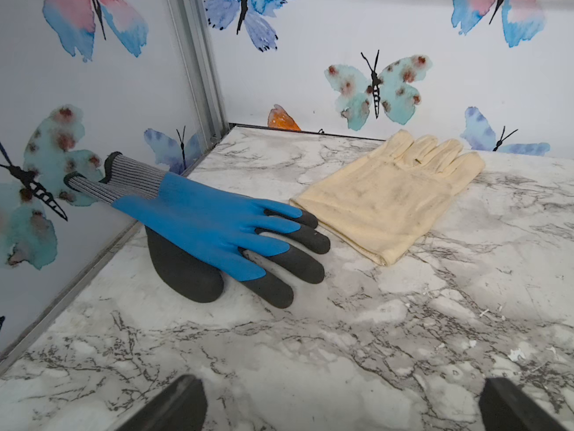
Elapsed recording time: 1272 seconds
**Estimate the camera's range to the blue glove at <213, 226>. Use cm.**
27.2 centimeters

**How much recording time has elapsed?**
The elapsed recording time is 1272 seconds.

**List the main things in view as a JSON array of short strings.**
["blue and black work gloves", "cream gloves", "marble-patterned surface", "walls with butterfly pictures", "dark gripper tips"]

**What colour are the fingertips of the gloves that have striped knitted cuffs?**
Dark grey or black

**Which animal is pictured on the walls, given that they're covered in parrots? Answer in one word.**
Butterflies

